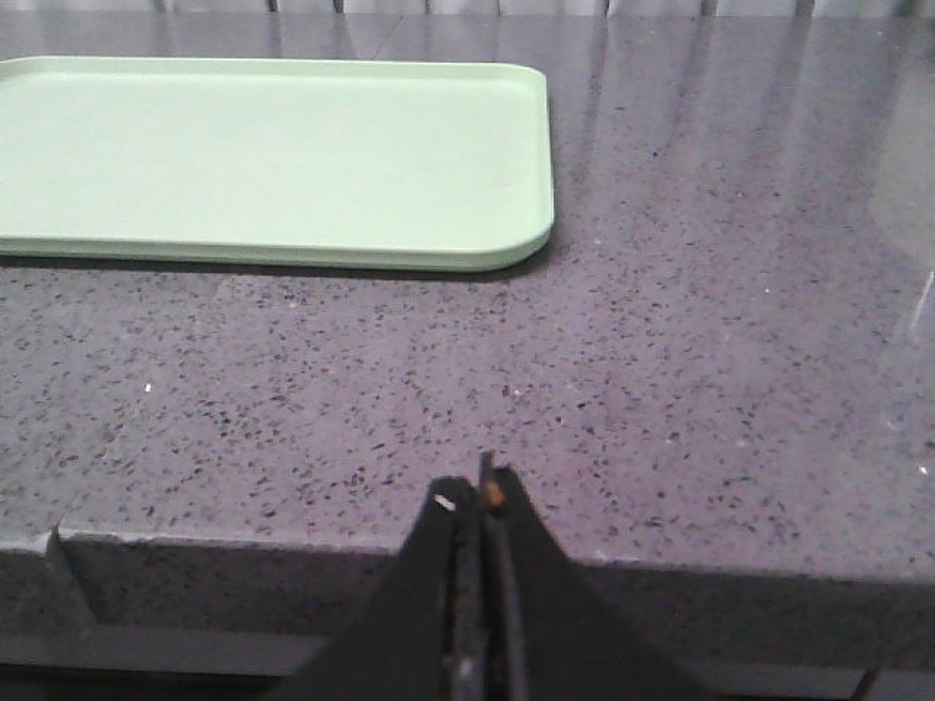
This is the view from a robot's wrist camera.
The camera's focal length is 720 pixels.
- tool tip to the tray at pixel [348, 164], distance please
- 287mm
